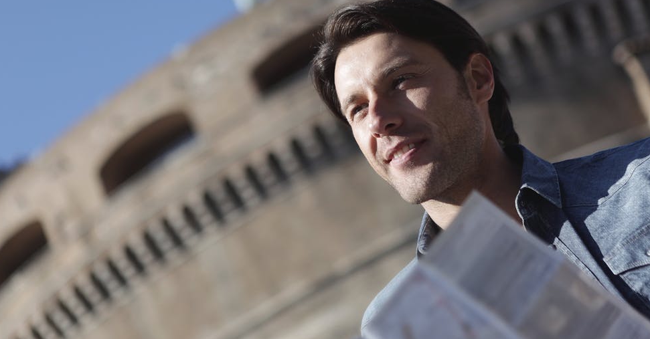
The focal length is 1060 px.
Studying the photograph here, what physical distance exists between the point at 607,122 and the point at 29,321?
256 inches

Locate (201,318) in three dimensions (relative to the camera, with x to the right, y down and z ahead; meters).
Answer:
(-1.27, 1.53, 10.81)

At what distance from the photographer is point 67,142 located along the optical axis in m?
12.1

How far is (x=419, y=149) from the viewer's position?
1.39m

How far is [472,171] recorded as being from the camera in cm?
145

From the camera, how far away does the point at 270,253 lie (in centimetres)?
1066

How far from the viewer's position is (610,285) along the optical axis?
1280 mm

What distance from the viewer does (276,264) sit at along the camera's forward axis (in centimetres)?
1060

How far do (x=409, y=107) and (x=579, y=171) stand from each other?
0.25 meters

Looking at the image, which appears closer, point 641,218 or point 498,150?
point 641,218

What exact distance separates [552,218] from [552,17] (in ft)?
32.2

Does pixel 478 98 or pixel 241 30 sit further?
pixel 241 30

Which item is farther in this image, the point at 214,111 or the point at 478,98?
the point at 214,111

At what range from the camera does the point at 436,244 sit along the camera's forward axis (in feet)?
3.25

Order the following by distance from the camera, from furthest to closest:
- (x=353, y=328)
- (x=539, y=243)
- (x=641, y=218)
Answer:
(x=353, y=328) → (x=641, y=218) → (x=539, y=243)

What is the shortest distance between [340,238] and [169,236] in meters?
1.82

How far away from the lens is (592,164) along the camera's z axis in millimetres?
1423

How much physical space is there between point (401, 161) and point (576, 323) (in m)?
0.42

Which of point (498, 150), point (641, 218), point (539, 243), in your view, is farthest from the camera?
point (498, 150)

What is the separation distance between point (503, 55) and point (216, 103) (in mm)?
3092

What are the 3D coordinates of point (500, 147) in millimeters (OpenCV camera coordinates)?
(259, -33, 1567)

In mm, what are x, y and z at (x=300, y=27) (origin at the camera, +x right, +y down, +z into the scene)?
(-267, -1531, 11412)

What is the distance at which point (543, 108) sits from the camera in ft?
35.3
